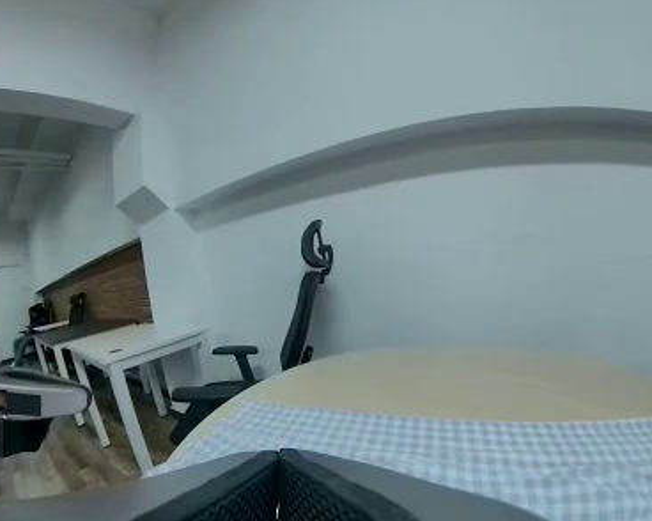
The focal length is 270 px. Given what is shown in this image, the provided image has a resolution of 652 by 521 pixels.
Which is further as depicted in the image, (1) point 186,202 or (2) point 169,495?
(1) point 186,202

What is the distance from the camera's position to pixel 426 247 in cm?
108.6

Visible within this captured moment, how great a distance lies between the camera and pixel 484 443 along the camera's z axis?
0.991 feet

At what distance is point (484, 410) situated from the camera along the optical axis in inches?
15.38

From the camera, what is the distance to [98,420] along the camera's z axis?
113.6cm

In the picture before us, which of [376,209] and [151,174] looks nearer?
[376,209]

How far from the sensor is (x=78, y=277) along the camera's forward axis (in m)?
2.630

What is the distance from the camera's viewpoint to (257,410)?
449 millimetres

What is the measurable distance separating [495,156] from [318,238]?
75.8 cm

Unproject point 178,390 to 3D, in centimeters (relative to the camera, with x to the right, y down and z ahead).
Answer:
(-48.8, 42.2, 73.2)

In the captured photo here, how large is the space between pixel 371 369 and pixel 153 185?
1.523 meters

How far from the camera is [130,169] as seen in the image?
4.576 feet

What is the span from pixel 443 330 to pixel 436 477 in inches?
34.12

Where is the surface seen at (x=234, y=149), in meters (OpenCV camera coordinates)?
(-0.435, -0.567, 1.288)

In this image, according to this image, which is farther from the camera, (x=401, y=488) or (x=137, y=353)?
(x=137, y=353)

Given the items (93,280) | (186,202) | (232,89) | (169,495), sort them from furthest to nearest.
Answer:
(93,280) > (186,202) > (232,89) > (169,495)

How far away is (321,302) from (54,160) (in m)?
3.722

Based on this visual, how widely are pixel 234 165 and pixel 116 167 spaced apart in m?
0.952

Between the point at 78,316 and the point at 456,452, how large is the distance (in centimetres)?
388.8

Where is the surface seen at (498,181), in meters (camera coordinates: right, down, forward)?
(0.656, -0.316, 0.978)

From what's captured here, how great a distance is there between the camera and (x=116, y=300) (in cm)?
219.4

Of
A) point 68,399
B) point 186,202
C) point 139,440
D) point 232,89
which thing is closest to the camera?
point 68,399

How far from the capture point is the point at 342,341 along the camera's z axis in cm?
122.5
